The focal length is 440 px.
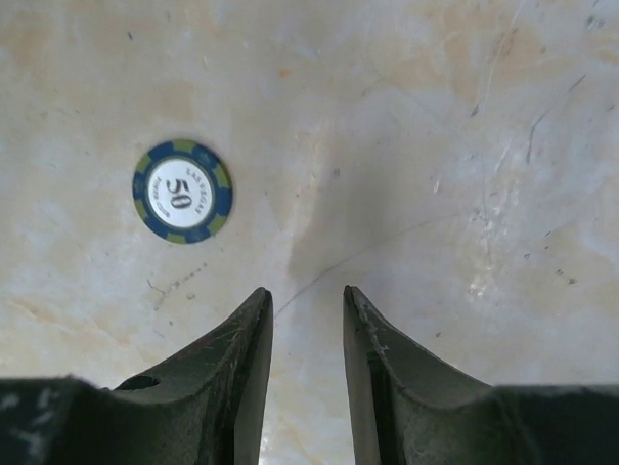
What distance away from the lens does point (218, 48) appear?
0.16 m

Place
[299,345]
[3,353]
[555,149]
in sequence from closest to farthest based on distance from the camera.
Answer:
1. [555,149]
2. [299,345]
3. [3,353]

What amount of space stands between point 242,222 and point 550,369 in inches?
5.04

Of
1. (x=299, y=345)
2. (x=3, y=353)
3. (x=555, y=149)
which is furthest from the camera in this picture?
(x=3, y=353)

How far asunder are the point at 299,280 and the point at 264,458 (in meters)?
0.09

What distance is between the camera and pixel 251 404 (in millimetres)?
99

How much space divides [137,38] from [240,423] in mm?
141

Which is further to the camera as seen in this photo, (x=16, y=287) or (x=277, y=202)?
(x=16, y=287)

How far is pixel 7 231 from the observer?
19.1cm

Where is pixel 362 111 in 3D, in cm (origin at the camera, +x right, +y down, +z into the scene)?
(1.9, -4.2, 15.3)

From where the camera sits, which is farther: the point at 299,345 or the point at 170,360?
the point at 299,345

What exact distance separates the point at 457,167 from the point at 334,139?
4.4cm

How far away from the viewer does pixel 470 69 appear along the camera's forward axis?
14.4 centimetres

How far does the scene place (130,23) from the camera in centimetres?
16.1

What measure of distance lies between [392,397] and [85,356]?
0.18 meters

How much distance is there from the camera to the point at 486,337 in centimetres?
16.3

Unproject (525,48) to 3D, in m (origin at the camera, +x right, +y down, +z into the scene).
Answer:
(0.069, -0.059, 0.140)

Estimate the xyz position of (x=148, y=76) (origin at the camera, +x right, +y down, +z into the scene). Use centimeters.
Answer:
(-5.9, -5.8, 16.4)

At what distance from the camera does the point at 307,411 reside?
0.18 meters

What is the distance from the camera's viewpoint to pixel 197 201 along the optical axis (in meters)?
0.17

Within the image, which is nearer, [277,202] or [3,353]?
[277,202]

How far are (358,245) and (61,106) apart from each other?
127 millimetres

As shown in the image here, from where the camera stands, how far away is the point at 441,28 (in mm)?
143
